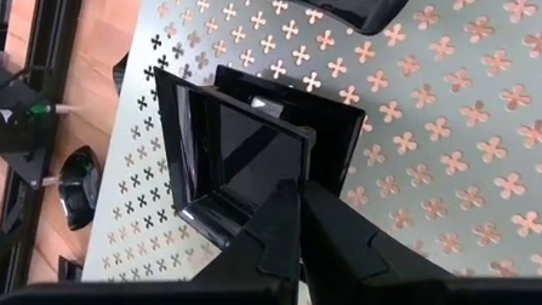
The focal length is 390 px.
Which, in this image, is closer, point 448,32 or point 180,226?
point 448,32

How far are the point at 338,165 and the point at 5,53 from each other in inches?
25.76

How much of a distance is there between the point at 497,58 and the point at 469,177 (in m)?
0.036

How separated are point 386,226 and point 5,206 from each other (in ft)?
2.068

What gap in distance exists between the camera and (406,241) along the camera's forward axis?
0.433ft

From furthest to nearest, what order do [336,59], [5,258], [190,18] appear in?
1. [5,258]
2. [190,18]
3. [336,59]

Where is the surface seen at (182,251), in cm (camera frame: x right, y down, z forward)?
(-4.2, 4.7, 18.9)

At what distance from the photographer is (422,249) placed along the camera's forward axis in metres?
0.130

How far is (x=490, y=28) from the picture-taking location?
0.114 metres

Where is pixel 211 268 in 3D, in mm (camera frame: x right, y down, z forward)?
(-9, 18, 63)

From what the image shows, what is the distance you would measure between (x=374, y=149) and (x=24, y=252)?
62.1 cm

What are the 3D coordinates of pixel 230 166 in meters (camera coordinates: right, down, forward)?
(-0.014, 0.005, 0.133)

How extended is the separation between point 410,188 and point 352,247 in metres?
0.069

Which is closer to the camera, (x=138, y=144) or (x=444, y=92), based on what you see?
(x=444, y=92)

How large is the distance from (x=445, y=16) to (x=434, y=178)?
0.051 m

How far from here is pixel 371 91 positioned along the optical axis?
5.32 inches

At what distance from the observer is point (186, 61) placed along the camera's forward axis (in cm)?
18.0

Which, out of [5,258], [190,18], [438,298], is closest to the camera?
[438,298]

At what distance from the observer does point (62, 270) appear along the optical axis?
519 millimetres

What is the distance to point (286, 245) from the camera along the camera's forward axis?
6.9cm

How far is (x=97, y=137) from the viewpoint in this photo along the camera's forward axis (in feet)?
1.573

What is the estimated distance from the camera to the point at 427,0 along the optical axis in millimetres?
122

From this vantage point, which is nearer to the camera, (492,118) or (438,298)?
(438,298)
